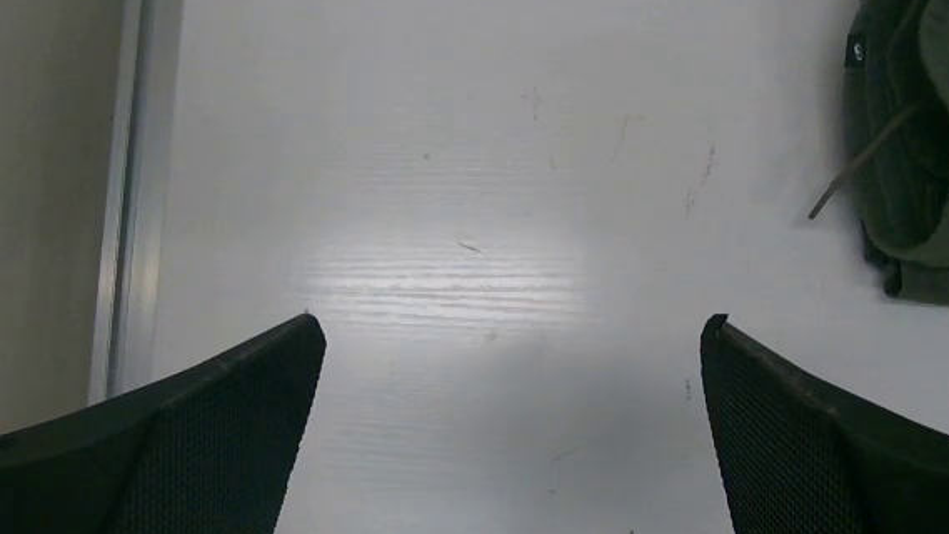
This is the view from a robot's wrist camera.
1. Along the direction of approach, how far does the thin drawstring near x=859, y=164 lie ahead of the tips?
The thin drawstring near x=859, y=164 is 18.7 centimetres ahead.
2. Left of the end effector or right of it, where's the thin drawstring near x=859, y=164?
right
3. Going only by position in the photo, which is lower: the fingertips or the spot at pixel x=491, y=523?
In the photo, the spot at pixel x=491, y=523 appears lower than the fingertips.
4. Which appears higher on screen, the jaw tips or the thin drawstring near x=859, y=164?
The thin drawstring near x=859, y=164 is higher in the 2D image.
